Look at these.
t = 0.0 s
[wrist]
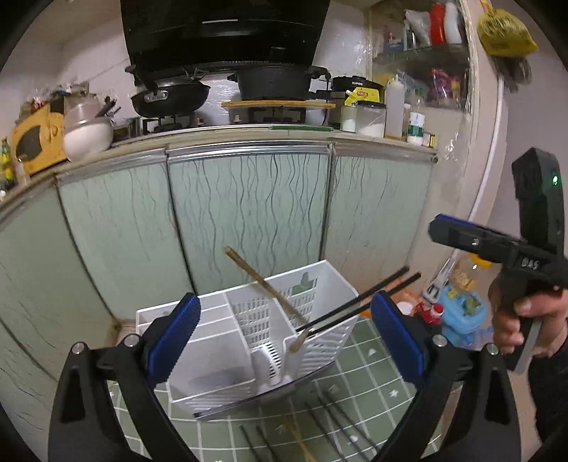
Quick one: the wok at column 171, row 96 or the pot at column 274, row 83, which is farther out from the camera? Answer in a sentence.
From the camera's viewpoint, the farther of the pot at column 274, row 83 and the wok at column 171, row 96 is the pot.

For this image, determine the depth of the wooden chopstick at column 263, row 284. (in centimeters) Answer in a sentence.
From where the picture was taken, the wooden chopstick at column 263, row 284 is about 22.8 cm away.

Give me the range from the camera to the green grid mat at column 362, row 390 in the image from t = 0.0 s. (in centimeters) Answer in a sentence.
The estimated depth of the green grid mat at column 362, row 390 in the image from t = 0.0 s from the camera is 27.8 cm.

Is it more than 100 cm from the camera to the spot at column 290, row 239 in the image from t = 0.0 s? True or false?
False

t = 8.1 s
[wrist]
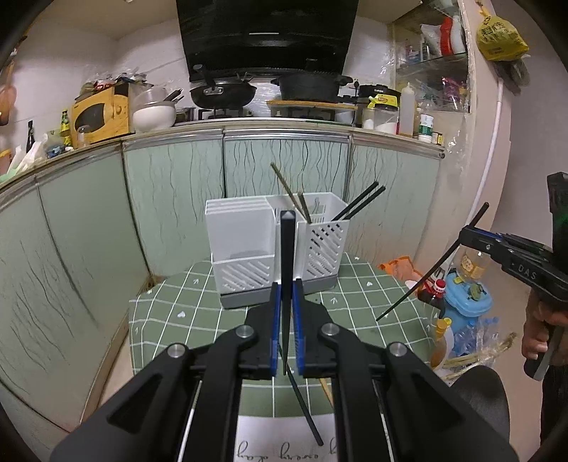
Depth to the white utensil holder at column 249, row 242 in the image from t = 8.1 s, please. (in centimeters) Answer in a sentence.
The white utensil holder at column 249, row 242 in the image from t = 8.1 s appears at a camera distance of 35.1 cm.

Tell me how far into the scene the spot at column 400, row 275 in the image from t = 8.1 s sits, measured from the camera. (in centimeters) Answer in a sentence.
By my estimate, the spot at column 400, row 275 in the image from t = 8.1 s is 82.7 cm from the camera.

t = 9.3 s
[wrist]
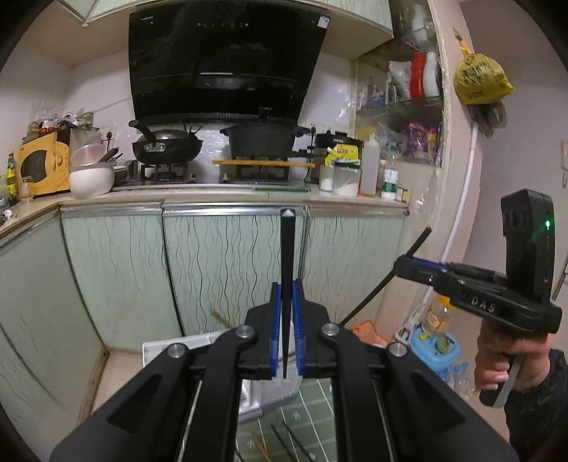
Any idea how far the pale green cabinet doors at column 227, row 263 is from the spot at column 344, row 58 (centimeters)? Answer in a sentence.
The real-world distance between the pale green cabinet doors at column 227, row 263 and the spot at column 344, row 58 is approximately 138.3 cm.

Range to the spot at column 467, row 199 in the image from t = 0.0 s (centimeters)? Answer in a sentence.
The distance between the lens and the spot at column 467, row 199 in the image from t = 0.0 s is 54.8 cm.

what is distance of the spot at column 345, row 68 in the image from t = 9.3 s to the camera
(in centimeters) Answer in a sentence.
The estimated depth of the spot at column 345, row 68 in the image from t = 9.3 s from the camera is 103.5 cm.

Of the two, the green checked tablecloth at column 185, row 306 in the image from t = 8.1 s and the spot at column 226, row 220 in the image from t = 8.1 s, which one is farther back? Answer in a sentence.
Comparing how far the green checked tablecloth at column 185, row 306 in the image from t = 8.1 s and the spot at column 226, row 220 in the image from t = 8.1 s are from the camera, the farther is the green checked tablecloth at column 185, row 306 in the image from t = 8.1 s.

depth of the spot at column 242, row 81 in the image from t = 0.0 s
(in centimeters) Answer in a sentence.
Seen from the camera, the spot at column 242, row 81 in the image from t = 0.0 s lies at a depth of 66.5 cm.

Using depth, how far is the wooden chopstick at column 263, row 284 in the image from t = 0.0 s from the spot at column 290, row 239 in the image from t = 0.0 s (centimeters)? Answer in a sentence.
The straight-line distance between the wooden chopstick at column 263, row 284 in the image from t = 0.0 s and the spot at column 290, row 239 in the image from t = 0.0 s is 46.8 cm.

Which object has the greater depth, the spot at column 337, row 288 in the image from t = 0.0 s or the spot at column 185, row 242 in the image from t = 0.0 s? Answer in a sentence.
Checking the spot at column 337, row 288 in the image from t = 0.0 s against the spot at column 185, row 242 in the image from t = 0.0 s, the farther from the camera turns out to be the spot at column 185, row 242 in the image from t = 0.0 s.

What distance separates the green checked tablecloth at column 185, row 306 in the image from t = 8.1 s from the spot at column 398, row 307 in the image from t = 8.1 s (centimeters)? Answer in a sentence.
The spot at column 398, row 307 in the image from t = 8.1 s lies at a distance from the green checked tablecloth at column 185, row 306 in the image from t = 8.1 s of about 42.9 cm.

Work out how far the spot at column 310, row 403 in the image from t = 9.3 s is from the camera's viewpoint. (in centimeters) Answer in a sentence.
The distance from the camera to the spot at column 310, row 403 in the image from t = 9.3 s comes out to 34.7 cm.

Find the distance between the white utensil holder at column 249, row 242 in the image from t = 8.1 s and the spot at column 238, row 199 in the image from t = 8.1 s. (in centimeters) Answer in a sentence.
The Euclidean distance from the white utensil holder at column 249, row 242 in the image from t = 8.1 s to the spot at column 238, row 199 in the image from t = 8.1 s measures 8.1 cm.

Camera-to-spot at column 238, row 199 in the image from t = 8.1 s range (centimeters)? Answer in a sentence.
The depth of the spot at column 238, row 199 in the image from t = 8.1 s is 37.1 cm.

